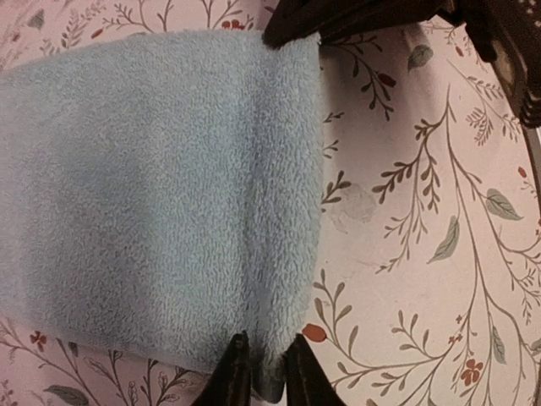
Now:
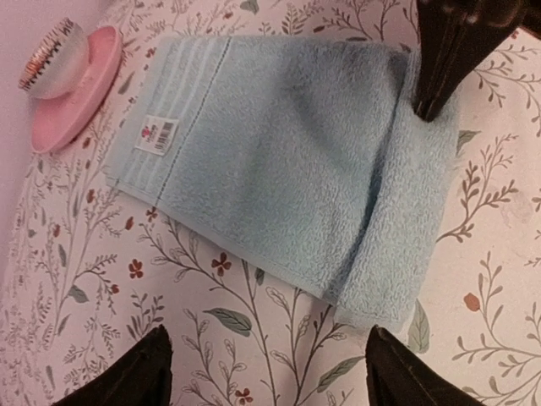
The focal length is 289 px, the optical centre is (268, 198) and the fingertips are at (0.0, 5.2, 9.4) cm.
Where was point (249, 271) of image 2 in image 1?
[64, 344]
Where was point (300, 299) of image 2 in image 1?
[118, 366]
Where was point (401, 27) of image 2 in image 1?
[188, 11]
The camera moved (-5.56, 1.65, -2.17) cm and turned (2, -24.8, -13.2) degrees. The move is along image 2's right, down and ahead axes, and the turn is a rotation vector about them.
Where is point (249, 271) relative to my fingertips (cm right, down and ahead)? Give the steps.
Same point in image 1: (64, 344)
Lens distortion: too large to triangulate
Depth by eye ~ 17.2 cm
Right of the camera ~ -1.1 cm
Down from the camera ~ 4.5 cm
Offset = (right, down, depth) - fingertips = (-1.1, 4.5, 17.2) - (0.0, 5.2, 9.4) = (-1.1, -0.7, 7.8) cm
Would closing now pinch that exact spot? no
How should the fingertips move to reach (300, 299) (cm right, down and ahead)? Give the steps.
Same point in image 1: (118, 366)
Lens distortion: too large to triangulate
Depth by eye ~ 15.6 cm
Right of the camera ~ 1.8 cm
Down from the camera ~ 5.7 cm
Offset = (right, down, depth) - fingertips = (1.8, 5.7, 15.6) - (0.0, 5.2, 9.4) = (1.8, 0.5, 6.2) cm
Would closing now pinch that exact spot? no
